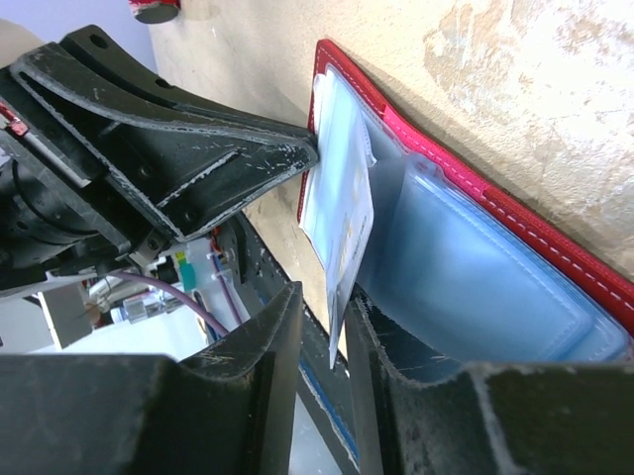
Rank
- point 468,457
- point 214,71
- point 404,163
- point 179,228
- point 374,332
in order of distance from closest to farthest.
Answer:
point 468,457 < point 374,332 < point 404,163 < point 179,228 < point 214,71

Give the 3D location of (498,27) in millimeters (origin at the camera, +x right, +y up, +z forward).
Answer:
(42, 52, 93)

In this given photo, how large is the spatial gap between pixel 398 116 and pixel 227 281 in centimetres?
39.6

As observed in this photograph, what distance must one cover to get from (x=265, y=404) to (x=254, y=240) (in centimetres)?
29.7

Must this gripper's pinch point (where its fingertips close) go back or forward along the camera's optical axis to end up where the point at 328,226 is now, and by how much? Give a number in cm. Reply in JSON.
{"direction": "forward", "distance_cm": 2.7}

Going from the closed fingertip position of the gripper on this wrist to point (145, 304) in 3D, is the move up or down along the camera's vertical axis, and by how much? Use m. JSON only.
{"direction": "down", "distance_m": 0.117}

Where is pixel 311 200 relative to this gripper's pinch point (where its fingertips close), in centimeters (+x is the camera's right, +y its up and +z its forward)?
(-0.5, 4.0, 5.0)

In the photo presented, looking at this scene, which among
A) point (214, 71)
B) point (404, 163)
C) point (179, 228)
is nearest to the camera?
point (404, 163)

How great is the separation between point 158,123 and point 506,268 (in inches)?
5.68

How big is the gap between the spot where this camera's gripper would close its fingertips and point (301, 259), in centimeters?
10.9

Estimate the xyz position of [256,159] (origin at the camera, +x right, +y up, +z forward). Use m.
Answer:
(-0.032, 0.039, 0.179)

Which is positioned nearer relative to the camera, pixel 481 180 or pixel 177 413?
pixel 177 413

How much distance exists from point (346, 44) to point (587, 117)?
0.094 metres

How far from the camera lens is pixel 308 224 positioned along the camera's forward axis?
0.699ft

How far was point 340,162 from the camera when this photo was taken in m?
0.155

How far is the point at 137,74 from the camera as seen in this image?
0.582 ft

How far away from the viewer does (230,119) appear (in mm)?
175

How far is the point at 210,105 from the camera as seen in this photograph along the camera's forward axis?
0.591 feet

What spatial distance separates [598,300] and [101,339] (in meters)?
3.234

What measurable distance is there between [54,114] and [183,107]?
51 mm

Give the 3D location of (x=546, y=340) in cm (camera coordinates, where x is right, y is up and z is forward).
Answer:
(5.3, -2.3, 9.2)

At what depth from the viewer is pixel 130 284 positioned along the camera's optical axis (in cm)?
151.5

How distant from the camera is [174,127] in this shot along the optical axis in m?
0.165

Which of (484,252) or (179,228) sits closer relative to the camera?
(484,252)

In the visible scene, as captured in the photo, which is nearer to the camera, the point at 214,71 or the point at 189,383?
the point at 189,383

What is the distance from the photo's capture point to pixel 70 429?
3.0 centimetres

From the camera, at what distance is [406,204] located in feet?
0.409
